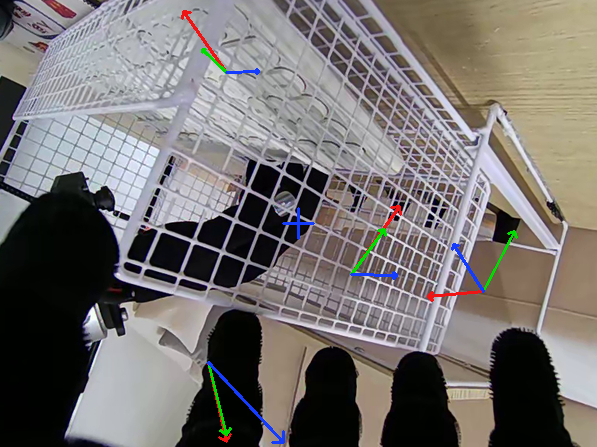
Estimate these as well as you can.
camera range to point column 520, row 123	26.3 cm
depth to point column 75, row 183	30.7 cm
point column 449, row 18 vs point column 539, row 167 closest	point column 449, row 18
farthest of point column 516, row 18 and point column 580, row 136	point column 580, row 136
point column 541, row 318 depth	41.7 cm
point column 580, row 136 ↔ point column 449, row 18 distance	12.1 cm
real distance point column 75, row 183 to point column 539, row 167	34.4 cm
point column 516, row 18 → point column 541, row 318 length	33.1 cm
